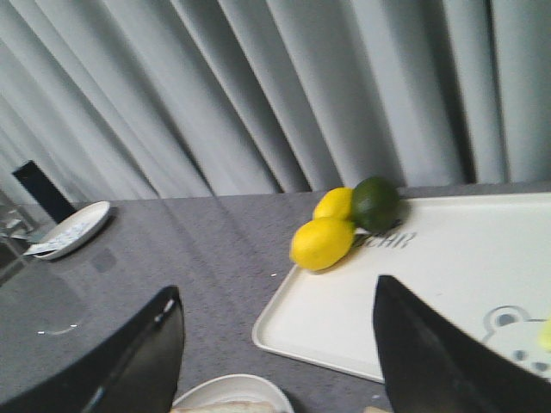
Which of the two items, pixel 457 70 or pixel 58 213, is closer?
pixel 457 70

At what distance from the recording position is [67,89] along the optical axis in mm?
992

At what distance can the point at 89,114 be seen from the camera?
1016mm

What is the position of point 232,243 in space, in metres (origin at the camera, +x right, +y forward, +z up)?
(-0.072, 0.742, -0.083)

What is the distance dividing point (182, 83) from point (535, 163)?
0.556 meters

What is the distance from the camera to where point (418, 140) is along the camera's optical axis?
577 mm

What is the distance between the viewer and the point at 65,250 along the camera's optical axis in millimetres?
1052

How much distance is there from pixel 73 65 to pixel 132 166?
0.917ft

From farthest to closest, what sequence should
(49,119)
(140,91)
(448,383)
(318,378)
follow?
1. (49,119)
2. (140,91)
3. (318,378)
4. (448,383)

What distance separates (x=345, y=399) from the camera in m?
0.407

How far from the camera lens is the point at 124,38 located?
806mm

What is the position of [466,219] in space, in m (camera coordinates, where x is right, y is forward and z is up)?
(0.236, 0.521, -0.028)

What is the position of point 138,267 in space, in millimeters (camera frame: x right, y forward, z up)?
(-264, 835, -139)

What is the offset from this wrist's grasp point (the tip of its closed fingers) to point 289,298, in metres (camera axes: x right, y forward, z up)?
(0.019, 0.438, -0.102)

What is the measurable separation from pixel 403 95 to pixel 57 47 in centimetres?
71.6

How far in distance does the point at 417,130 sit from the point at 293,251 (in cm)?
23.1

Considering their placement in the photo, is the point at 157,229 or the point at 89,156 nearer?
the point at 157,229

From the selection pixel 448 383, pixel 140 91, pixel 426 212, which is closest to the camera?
pixel 448 383

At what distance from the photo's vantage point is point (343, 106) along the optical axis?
0.636 m

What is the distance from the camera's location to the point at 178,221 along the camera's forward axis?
0.923m

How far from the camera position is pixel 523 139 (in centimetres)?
50.6

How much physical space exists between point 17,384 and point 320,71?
2.260ft

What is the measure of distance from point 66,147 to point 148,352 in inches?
49.14

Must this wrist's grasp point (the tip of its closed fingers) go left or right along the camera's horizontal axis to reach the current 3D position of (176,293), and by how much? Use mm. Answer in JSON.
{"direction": "left", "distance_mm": 28}

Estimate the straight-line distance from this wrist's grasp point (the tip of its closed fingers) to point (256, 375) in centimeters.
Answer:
40.2

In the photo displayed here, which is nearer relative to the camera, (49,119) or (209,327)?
(209,327)

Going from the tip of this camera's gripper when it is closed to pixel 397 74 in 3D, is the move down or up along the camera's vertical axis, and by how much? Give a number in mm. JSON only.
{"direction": "up", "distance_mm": 183}
